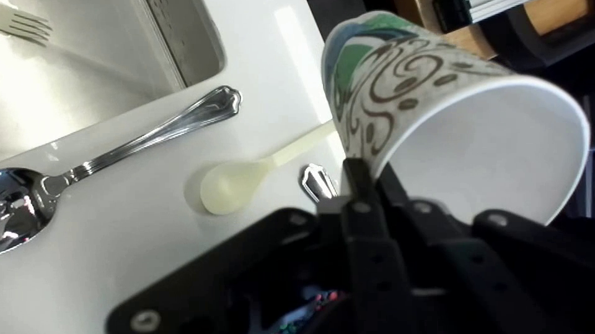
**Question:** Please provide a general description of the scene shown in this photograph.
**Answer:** A black gripper is positioned over a white surface, with a patterned item held at an angle near its jaws. Several pieces of cutlery lie nearby, and a metallic basin is visible in one corner. Dark objects and a wooden surface appear in the background.

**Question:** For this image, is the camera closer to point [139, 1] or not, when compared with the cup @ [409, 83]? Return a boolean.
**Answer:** false

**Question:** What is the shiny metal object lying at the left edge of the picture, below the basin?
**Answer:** A metal spoon.

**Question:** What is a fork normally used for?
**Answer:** Picking up and eating food.

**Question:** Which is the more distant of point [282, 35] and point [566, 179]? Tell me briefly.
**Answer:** point [282, 35]

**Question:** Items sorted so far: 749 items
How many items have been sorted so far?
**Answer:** 749 items.

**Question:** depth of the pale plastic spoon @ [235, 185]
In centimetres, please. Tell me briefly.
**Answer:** It's roughly 34.3 cm from the lens.

